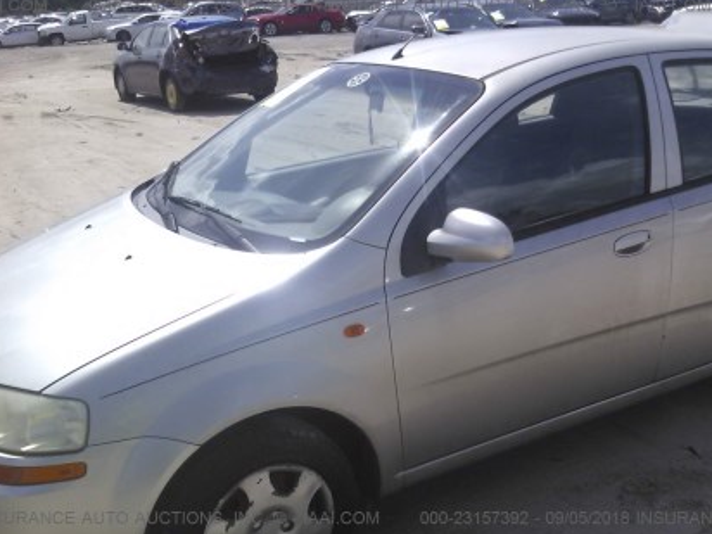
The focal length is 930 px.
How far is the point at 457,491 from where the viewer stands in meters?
3.69

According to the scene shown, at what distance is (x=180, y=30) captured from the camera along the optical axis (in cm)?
1593

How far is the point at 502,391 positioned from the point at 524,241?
545 mm

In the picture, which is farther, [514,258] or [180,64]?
[180,64]

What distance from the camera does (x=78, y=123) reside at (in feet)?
47.7

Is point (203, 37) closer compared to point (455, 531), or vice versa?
point (455, 531)

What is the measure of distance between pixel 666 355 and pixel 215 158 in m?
2.08

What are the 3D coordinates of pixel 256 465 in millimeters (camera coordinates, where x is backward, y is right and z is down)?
(-2792, -299, 600)

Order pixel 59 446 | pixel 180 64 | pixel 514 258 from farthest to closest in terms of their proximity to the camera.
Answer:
pixel 180 64
pixel 514 258
pixel 59 446

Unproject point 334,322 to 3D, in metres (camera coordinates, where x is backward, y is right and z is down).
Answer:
(-2.89, -0.07, 0.17)

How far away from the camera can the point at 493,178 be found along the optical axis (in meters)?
3.30

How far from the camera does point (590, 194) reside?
3.49m

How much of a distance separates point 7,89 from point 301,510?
20.2 meters

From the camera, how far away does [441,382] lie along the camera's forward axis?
10.3ft

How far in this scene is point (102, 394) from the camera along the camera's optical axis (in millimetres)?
2626

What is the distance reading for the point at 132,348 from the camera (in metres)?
2.70

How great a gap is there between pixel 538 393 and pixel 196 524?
135cm

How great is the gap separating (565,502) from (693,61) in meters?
1.92

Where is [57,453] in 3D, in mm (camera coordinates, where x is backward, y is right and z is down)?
(-2620, -832, 523)

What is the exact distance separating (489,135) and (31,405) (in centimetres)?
175

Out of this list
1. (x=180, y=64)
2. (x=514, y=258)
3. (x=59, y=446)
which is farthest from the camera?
(x=180, y=64)

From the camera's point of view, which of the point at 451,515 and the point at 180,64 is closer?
the point at 451,515

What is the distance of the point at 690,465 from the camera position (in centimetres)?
379
